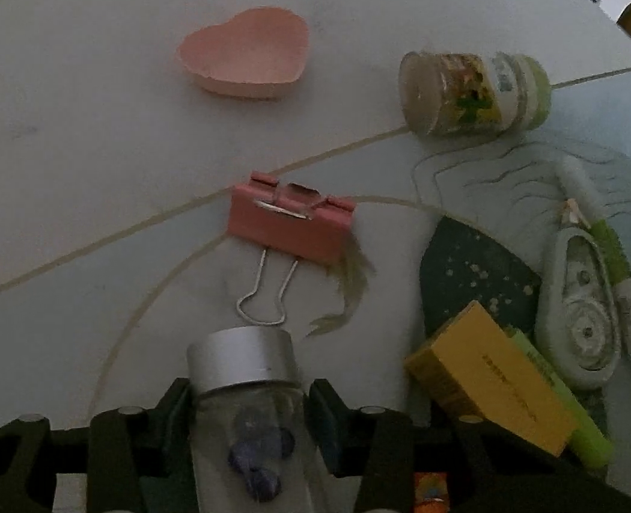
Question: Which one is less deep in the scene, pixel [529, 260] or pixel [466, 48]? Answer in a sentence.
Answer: Of pixel [466, 48] and pixel [529, 260], the one nearer the lens is pixel [529, 260].

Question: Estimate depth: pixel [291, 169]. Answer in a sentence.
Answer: From where the picture was taken, pixel [291, 169] is about 8.6 inches away.

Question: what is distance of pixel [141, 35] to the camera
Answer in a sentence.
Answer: As far as I can tell, pixel [141, 35] is 9.8 inches from the camera.

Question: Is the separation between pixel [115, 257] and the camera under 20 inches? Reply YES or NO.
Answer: YES

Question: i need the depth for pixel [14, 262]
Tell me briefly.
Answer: The camera is separated from pixel [14, 262] by 7.2 inches.

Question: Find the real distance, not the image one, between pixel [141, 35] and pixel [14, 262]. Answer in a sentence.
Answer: A straight line from pixel [141, 35] to pixel [14, 262] would be 6.5 inches long.

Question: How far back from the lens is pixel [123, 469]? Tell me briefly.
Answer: The camera sees pixel [123, 469] at a depth of 2.8 inches.

